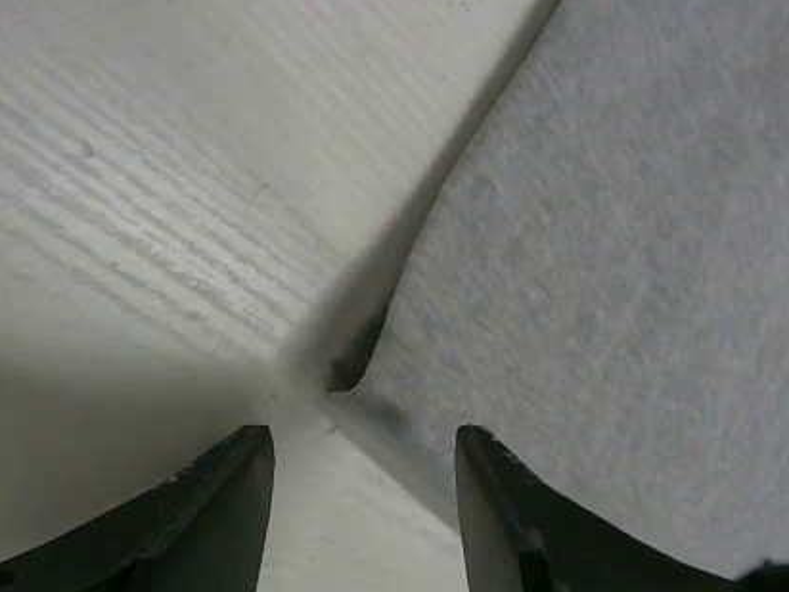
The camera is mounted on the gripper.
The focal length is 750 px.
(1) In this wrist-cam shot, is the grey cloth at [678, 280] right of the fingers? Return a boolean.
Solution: true
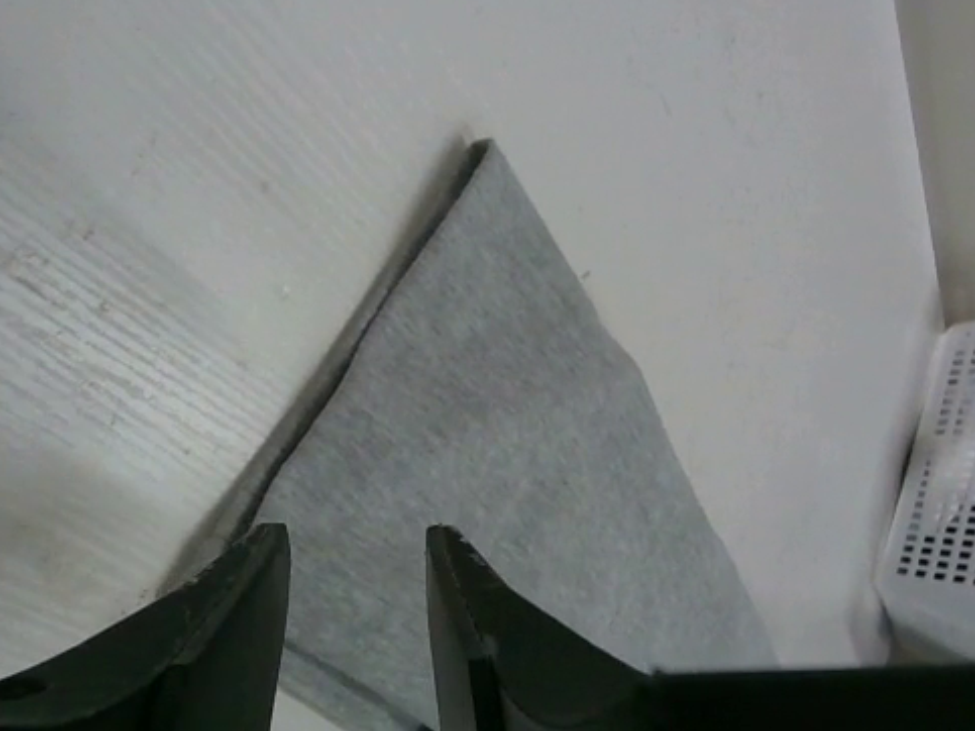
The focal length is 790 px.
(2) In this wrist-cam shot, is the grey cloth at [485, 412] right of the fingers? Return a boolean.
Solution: true
